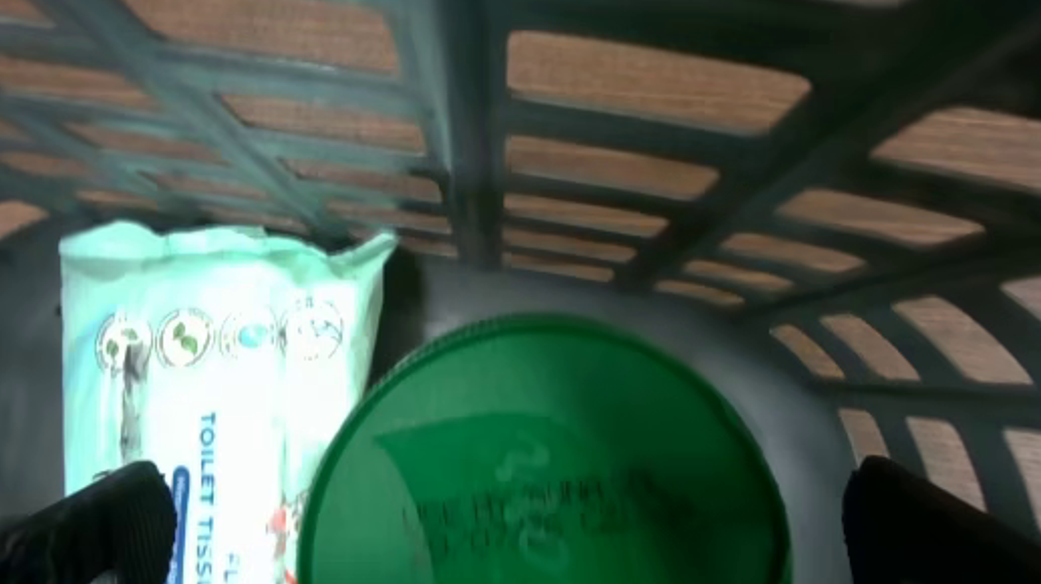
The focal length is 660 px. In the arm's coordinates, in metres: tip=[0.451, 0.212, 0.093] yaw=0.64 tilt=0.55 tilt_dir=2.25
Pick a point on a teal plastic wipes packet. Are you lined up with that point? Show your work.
Teal plastic wipes packet: pixel (222, 317)
Spot straight below the gripper: (508, 496)
Offset right in the picture ≈ -0.065 m
Offset up in the picture ≈ 0.026 m
Picture right, in the arm's axes = (cos(yaw), sin(yaw)) = (cos(0.64), sin(0.64)) = (0.802, 0.597)
Picture up, in the arm's axes = (-sin(yaw), cos(yaw)) = (-0.597, 0.802)
Move = offset right * picture right + offset up * picture up = -0.065 * (0.802, 0.597) + 0.026 * (-0.597, 0.802) = (-0.068, -0.018) m
New position = tip + move = (0.451, 0.212) + (-0.068, -0.018) = (0.383, 0.194) m
Length of the move = sqrt((-0.068)^2 + (-0.018)^2) = 0.070 m
Lined up (within 0.02 m)? 0.070 >= 0.02, so no
